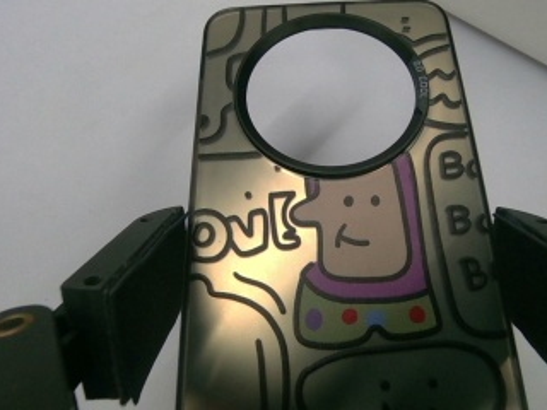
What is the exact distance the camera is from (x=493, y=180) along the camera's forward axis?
6.25 inches

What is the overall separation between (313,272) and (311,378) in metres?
0.02

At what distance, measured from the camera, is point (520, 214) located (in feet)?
0.26

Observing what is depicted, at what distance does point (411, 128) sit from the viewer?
91 millimetres

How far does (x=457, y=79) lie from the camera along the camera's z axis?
95 mm

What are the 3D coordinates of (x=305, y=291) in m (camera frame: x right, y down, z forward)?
(0.007, 0.019, 0.081)

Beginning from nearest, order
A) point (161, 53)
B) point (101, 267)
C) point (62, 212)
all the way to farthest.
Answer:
point (101, 267)
point (62, 212)
point (161, 53)

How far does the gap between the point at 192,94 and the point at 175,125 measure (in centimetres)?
2.0

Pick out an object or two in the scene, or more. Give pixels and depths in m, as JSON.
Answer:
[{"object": "case", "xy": [346, 282], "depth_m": 0.080}]

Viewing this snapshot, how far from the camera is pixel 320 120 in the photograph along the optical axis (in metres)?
0.18

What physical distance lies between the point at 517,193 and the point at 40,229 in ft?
0.68

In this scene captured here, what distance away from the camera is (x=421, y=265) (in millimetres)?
80

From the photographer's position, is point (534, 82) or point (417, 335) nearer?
point (417, 335)

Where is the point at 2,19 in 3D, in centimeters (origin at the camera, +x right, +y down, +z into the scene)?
(-15.3, -10.6, 22.0)

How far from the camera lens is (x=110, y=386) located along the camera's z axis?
6.4cm

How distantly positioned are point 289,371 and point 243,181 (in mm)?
44

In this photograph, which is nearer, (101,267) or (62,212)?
(101,267)

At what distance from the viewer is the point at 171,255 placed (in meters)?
0.08
